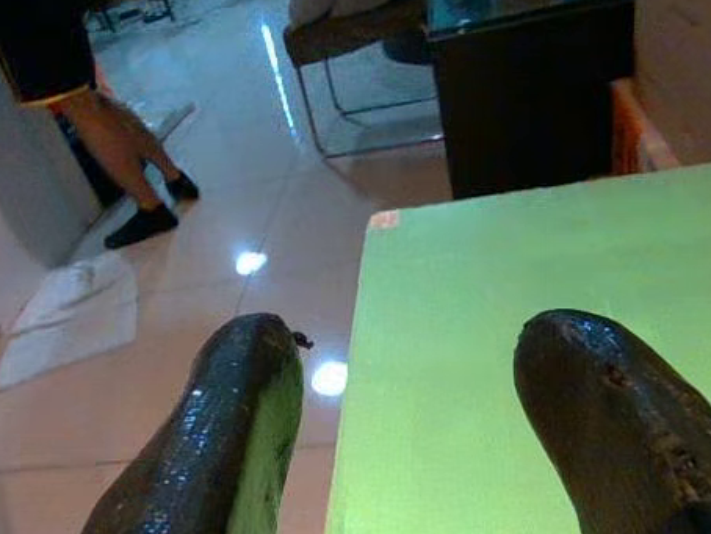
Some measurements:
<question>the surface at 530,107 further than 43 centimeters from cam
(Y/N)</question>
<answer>Y</answer>
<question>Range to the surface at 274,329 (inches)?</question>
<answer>~3.7 inches</answer>
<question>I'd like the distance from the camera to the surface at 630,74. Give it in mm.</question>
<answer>~795 millimeters</answer>
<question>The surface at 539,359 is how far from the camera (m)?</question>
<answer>~0.092 meters</answer>
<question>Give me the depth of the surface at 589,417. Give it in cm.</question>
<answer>~7.9 centimeters</answer>
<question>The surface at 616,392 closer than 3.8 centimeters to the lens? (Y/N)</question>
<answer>N</answer>
